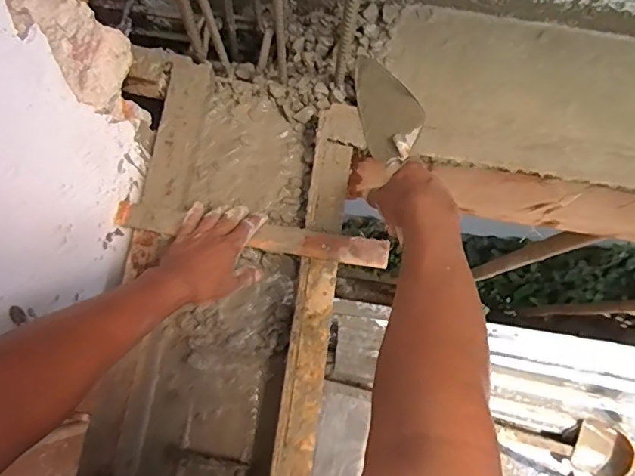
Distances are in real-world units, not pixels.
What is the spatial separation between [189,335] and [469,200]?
0.536m

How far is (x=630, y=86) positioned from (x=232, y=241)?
0.599m

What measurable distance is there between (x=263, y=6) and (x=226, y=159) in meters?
0.235

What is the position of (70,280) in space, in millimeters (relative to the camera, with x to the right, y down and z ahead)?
(-272, 47, 546)

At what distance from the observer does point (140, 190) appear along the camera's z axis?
2.219 ft

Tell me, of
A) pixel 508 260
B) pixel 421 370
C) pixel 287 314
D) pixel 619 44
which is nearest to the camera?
pixel 421 370

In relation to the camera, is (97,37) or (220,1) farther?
(220,1)

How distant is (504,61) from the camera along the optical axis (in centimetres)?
70.9

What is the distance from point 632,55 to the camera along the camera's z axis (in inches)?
28.23

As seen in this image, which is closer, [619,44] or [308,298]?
[308,298]

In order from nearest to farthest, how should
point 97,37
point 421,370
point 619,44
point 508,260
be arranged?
1. point 421,370
2. point 97,37
3. point 619,44
4. point 508,260

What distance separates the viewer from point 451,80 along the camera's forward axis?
0.701m

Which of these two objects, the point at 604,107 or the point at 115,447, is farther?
the point at 604,107

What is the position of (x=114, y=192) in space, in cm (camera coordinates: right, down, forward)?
(-25.5, -5.7, 62.2)

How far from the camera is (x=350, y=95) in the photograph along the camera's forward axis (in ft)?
2.342

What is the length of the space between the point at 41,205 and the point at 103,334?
161mm

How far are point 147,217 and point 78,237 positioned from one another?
0.304 ft

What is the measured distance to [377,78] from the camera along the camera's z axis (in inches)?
25.74

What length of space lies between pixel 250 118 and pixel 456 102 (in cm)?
29.2

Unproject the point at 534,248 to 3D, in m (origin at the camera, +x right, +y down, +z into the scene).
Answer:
(0.749, 0.038, 1.716)

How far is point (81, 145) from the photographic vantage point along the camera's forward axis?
53.1cm

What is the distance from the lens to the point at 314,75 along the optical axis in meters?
0.712

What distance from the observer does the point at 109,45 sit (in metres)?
0.580
